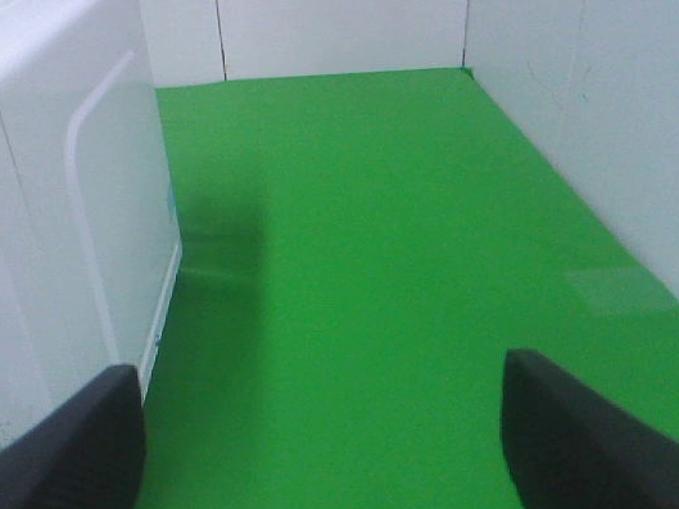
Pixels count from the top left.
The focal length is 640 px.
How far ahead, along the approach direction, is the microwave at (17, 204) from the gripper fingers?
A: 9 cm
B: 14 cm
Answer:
B
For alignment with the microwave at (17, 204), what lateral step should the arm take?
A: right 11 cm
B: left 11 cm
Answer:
B
